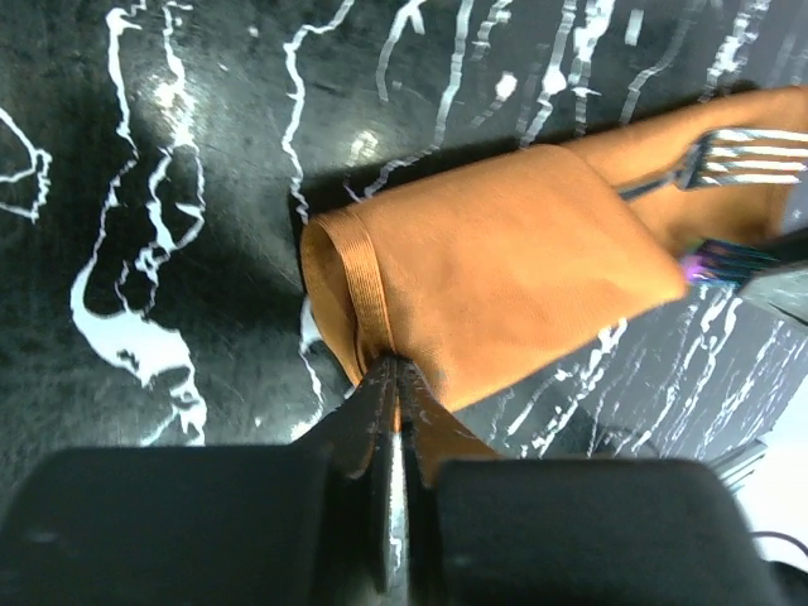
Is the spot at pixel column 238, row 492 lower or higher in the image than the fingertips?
lower

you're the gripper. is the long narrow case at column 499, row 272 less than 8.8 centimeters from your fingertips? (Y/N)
Y

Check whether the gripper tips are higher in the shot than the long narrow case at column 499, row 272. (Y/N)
N

